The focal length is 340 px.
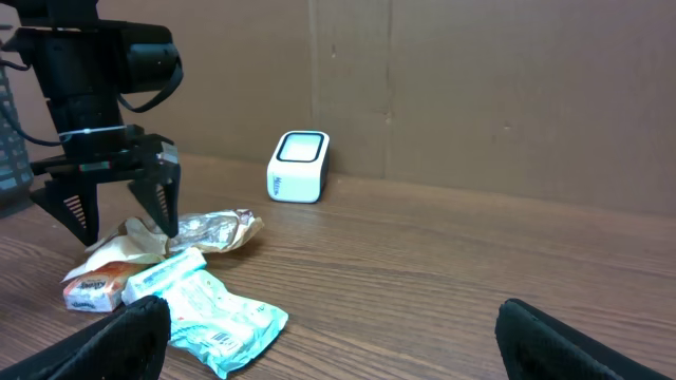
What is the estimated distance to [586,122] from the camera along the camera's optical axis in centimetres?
49.9

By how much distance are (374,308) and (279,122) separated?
18.11 inches

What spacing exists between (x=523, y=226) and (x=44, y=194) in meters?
0.572

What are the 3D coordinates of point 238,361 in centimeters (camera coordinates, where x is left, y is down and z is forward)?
(8.0, 14.2, 28.0)

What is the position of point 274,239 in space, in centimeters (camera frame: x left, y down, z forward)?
(8.4, 6.9, 47.1)

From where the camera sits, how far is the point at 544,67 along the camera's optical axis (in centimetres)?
49.2

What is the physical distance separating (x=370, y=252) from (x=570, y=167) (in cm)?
35.5

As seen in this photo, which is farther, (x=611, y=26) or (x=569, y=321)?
(x=611, y=26)

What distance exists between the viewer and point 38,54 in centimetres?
29.4

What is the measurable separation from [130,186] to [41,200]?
0.075 metres

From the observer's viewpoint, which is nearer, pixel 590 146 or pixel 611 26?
pixel 611 26

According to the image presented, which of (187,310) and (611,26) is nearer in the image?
(187,310)

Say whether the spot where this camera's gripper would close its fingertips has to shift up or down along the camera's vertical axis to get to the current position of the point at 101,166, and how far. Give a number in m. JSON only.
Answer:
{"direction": "up", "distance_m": 0.057}

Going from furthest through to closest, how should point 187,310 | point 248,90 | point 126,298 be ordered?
point 248,90 → point 126,298 → point 187,310

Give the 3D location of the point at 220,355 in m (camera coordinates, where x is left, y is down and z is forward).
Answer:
(0.093, 0.135, 0.275)

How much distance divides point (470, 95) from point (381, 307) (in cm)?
37.2

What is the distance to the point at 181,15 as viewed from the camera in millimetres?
690

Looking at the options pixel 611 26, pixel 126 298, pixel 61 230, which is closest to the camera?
pixel 126 298

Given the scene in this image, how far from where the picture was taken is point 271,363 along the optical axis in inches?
11.59

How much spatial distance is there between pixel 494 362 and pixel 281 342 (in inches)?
7.37

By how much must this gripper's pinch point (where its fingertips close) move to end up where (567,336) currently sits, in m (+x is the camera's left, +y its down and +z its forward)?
(-0.048, -0.005, -0.025)

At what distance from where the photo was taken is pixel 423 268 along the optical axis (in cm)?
40.7

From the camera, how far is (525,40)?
0.488 m

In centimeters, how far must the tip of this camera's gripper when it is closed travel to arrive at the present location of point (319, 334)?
24.9

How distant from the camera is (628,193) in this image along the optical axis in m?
0.516

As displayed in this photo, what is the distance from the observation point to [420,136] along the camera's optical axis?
1.967 ft

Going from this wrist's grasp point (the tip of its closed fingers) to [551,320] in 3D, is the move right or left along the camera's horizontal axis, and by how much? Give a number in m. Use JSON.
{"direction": "right", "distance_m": 0.049}
